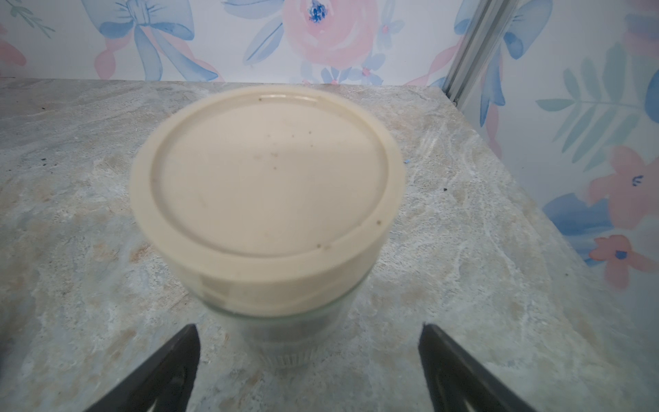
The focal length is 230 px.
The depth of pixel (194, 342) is 3.6 in.
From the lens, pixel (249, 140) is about 3.1 in away.
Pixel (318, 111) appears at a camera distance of 3.6 in.
